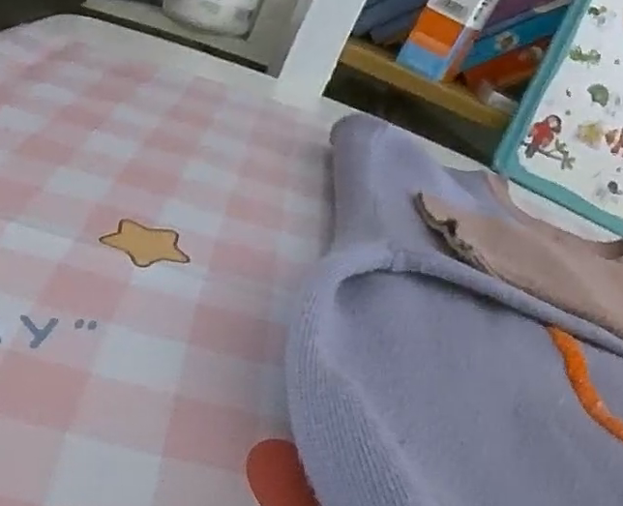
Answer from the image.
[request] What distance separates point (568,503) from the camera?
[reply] Approximately 0.206 m
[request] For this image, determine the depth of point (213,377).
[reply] Approximately 0.220 m
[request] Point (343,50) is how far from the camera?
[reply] Approximately 0.600 m
